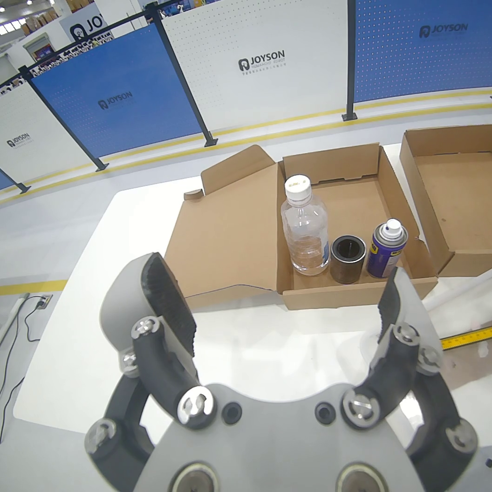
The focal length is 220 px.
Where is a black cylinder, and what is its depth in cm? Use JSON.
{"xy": [348, 251], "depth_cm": 33.6}
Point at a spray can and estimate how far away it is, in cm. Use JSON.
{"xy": [389, 238], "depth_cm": 28.7}
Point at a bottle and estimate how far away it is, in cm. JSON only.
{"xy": [304, 214], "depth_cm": 29.5}
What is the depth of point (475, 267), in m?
0.31
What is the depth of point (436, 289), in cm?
34.0
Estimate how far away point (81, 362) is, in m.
0.39
